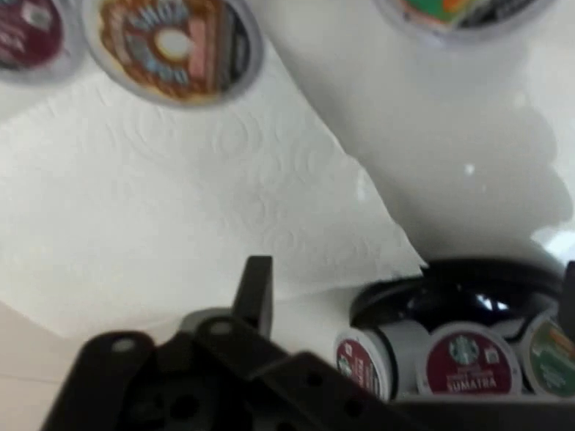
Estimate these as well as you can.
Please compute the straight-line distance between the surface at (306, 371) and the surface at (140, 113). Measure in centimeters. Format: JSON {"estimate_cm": 17.0}
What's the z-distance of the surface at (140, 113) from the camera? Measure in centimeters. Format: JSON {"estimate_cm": 23.2}
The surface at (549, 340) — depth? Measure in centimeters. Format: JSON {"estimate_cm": 26.4}
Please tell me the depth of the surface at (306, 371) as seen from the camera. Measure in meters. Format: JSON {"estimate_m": 0.092}
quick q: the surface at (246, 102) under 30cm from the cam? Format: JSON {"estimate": true}
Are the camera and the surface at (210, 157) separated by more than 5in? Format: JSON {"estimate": true}
